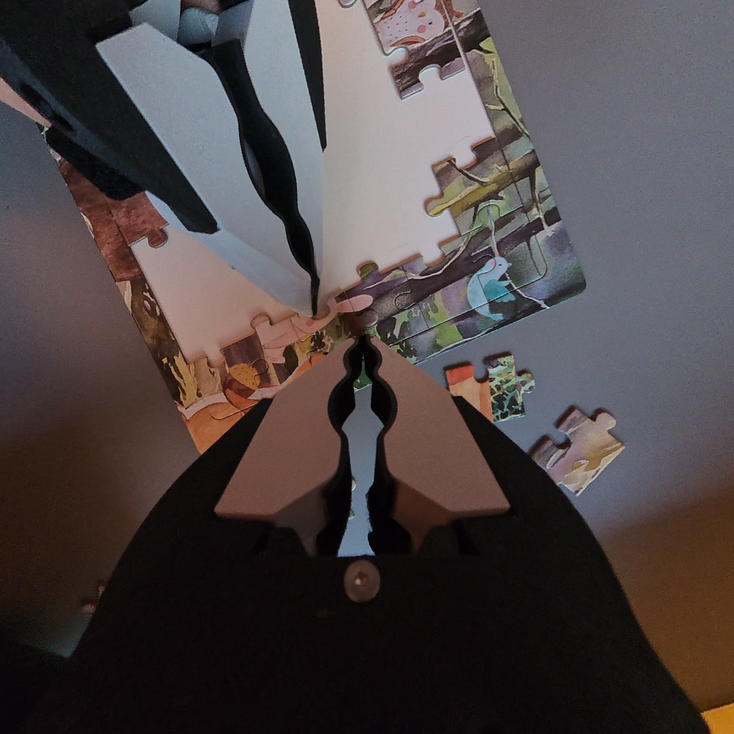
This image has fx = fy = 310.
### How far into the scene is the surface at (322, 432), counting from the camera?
The distance from the camera to the surface at (322, 432) is 8.4 cm.

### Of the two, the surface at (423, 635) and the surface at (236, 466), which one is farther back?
Between the surface at (423, 635) and the surface at (236, 466), the greater distance from the camera belongs to the surface at (236, 466).

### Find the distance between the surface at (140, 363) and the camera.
Along the camera's viewing axis, the surface at (140, 363) is 16.7 cm out.

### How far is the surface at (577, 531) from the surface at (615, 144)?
As the crow flies, the surface at (577, 531) to the surface at (615, 144) is 17.0 cm.

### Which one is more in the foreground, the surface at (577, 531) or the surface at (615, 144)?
Measured from the camera, the closer of the surface at (577, 531) and the surface at (615, 144) is the surface at (577, 531).

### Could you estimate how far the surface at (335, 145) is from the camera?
Relative to the camera, the surface at (335, 145) sits at a depth of 14.8 cm.

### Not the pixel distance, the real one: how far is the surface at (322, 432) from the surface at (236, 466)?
Straight-line distance, the surface at (322, 432) to the surface at (236, 466): 2.2 cm.

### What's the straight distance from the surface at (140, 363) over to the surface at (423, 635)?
The estimated distance from the surface at (423, 635) to the surface at (140, 363) is 18.4 cm.

